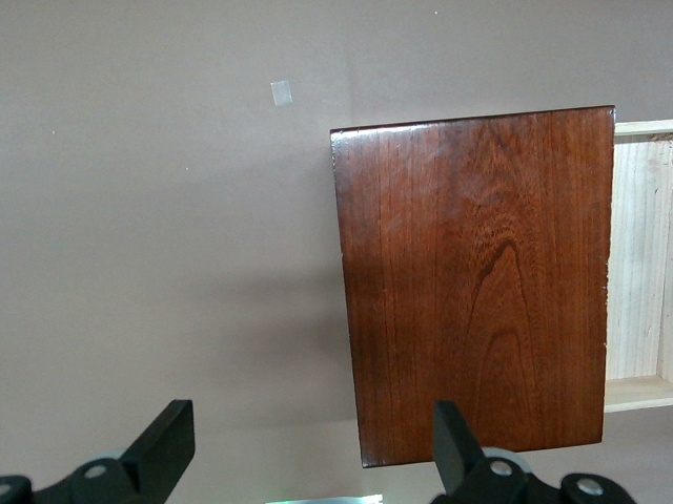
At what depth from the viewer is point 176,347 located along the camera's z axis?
0.616 meters

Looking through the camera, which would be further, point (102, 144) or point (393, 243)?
point (102, 144)

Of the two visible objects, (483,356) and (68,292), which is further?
(68,292)

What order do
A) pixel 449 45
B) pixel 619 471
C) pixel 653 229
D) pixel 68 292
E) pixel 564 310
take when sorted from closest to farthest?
pixel 564 310
pixel 653 229
pixel 449 45
pixel 68 292
pixel 619 471

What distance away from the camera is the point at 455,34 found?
54.1 centimetres

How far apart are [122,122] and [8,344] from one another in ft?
1.246

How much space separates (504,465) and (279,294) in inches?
20.34

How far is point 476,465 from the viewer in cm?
11.0

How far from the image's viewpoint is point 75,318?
60.3cm

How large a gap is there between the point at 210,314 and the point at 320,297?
0.165 metres

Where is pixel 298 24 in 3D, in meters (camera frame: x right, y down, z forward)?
(-0.055, -0.306, 0.534)

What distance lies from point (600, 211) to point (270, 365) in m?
0.477

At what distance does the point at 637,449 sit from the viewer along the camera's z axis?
67.1 cm

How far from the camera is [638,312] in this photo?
19.68 inches

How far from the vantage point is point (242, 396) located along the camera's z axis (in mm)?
633

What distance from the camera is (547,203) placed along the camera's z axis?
37.6 cm

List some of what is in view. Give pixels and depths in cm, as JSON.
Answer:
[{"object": "dark mahogany box", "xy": [473, 284], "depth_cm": 38.9}, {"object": "drawer", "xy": [639, 264], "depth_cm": 48.7}]

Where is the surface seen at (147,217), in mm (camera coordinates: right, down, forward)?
(-273, -55, 578)
